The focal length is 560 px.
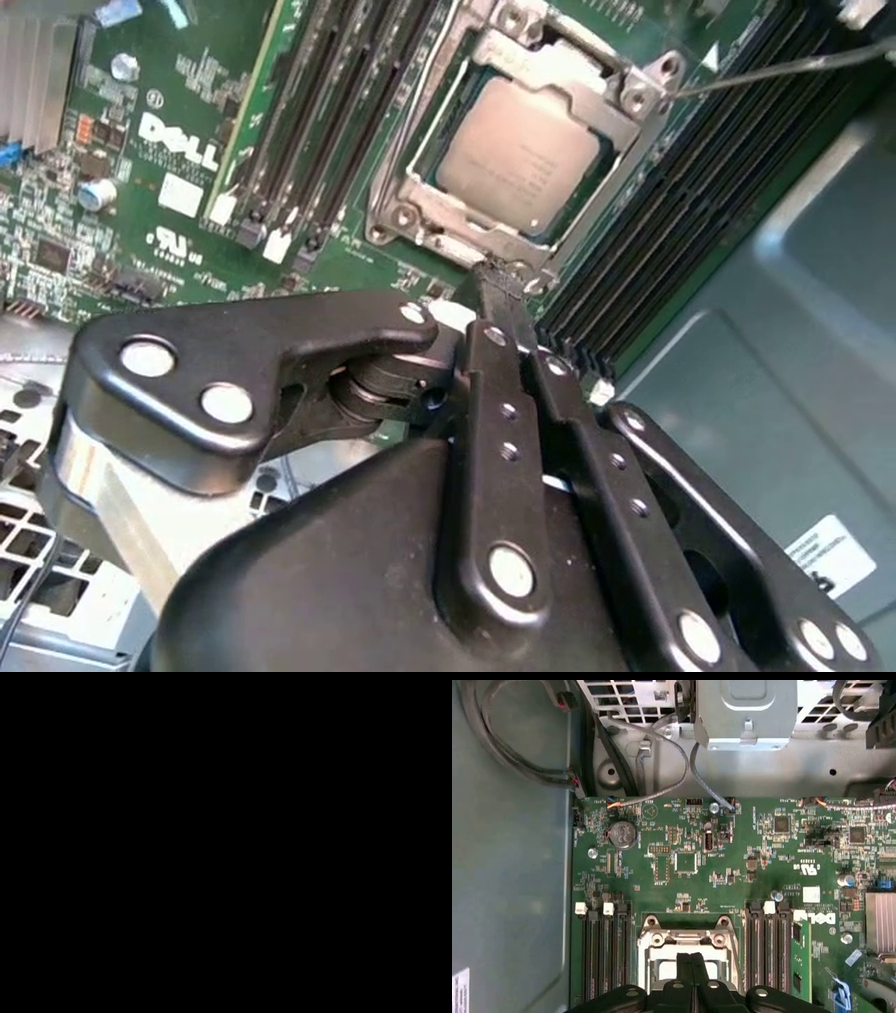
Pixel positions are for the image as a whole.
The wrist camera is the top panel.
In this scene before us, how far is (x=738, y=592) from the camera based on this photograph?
0.093 meters

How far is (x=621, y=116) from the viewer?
0.173 m

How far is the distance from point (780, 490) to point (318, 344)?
136 mm

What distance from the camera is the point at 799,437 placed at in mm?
153

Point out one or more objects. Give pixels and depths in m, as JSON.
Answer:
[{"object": "thin metal rod", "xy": [785, 66], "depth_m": 0.133}, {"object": "cpu cover", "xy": [560, 59], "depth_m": 0.164}]

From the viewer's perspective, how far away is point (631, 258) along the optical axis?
8.05 inches

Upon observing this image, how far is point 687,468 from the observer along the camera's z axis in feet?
0.365

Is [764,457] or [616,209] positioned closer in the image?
[764,457]

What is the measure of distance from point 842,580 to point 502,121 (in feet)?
0.499

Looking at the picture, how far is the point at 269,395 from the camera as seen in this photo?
7.5cm

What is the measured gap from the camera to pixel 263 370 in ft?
0.256

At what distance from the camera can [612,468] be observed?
3.66 inches

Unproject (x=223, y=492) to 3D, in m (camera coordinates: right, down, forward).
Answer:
(-0.028, 0.020, 0.069)

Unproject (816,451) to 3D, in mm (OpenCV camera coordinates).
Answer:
(100, 32, 148)

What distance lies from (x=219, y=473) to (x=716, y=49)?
0.184 metres

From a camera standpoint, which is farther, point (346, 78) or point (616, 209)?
point (616, 209)

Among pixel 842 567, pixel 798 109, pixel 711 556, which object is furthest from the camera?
pixel 798 109

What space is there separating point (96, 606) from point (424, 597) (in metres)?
0.207
